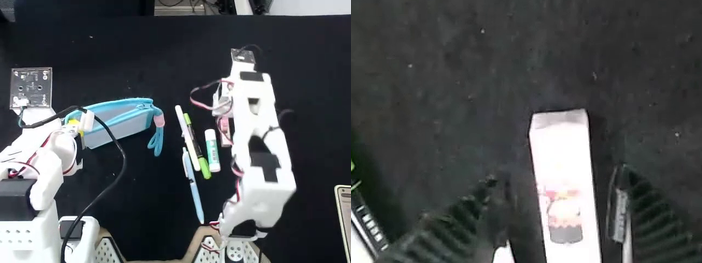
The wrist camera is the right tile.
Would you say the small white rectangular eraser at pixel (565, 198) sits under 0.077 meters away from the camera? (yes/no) no
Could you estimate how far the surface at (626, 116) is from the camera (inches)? 5.7 inches
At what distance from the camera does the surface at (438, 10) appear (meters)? 0.140 meters
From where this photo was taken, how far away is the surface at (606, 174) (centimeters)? 15.2 centimeters
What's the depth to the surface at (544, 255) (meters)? 0.164 meters
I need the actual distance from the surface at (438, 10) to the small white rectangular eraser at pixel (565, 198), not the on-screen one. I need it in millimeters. 65 millimeters
